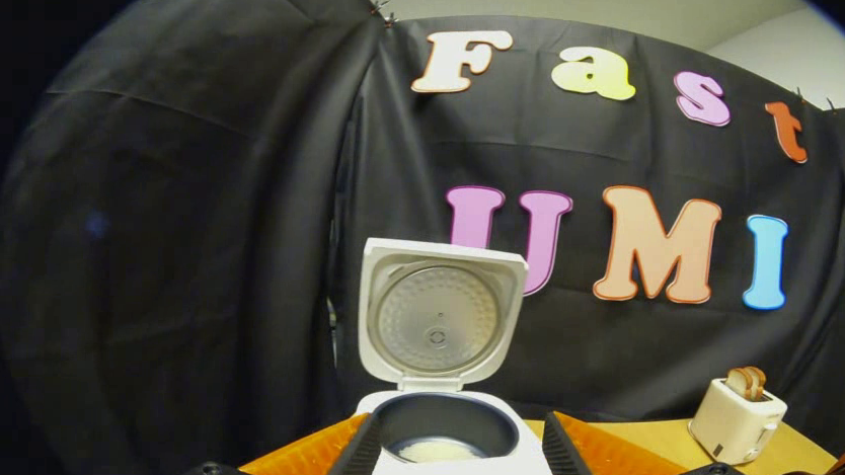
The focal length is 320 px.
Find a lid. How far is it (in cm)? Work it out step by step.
Pixel: (441, 295)
Opposite edges: (359, 310), (514, 325)
Size in the image = √((514 - 359)² + (325 - 310)²) = 156 px
Physical size ≈ 22.8 cm
Depth = focal length · physical size / size in the image = 320 · 22.8 / 156 = 46.8 cm
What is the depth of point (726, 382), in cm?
49.0
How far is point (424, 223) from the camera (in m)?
0.831
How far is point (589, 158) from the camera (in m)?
0.708
